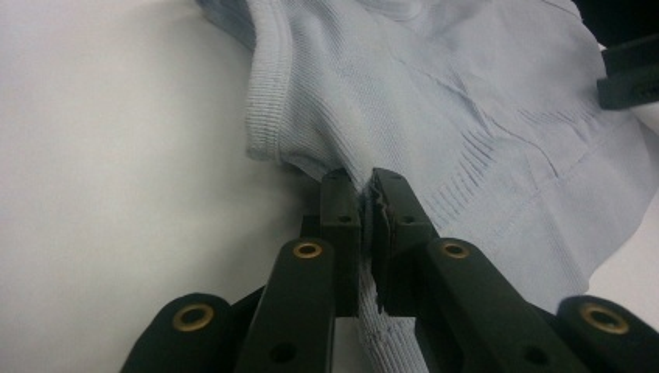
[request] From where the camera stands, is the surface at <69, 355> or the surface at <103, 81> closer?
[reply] the surface at <69, 355>
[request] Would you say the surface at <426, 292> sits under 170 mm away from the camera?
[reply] yes
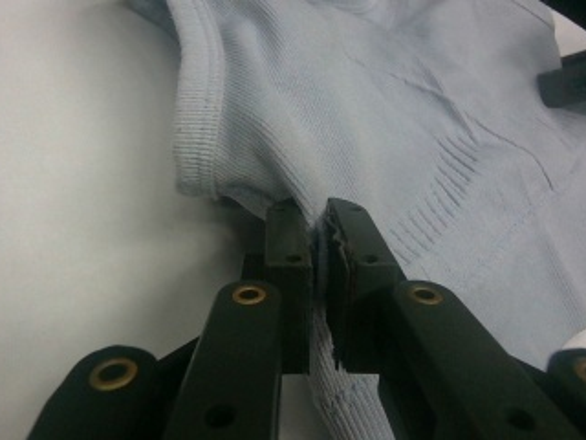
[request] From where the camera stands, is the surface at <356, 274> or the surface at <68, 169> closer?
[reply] the surface at <356, 274>
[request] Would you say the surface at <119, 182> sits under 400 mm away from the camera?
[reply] yes
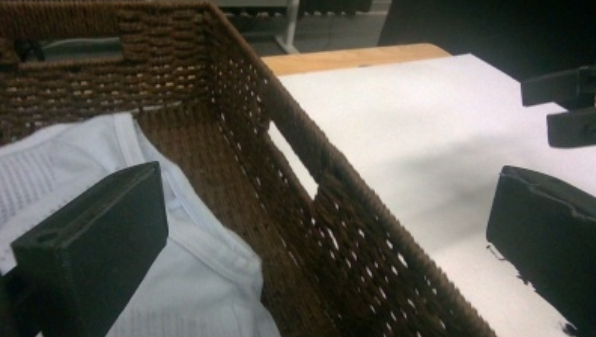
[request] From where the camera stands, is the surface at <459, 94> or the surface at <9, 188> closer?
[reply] the surface at <9, 188>
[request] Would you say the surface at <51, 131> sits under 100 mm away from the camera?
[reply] no
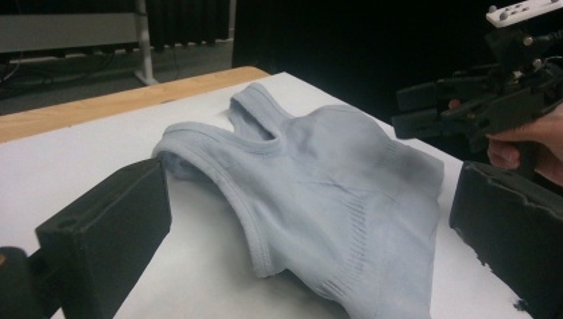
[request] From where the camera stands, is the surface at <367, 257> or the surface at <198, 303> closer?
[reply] the surface at <198, 303>
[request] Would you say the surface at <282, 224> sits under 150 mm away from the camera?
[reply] no
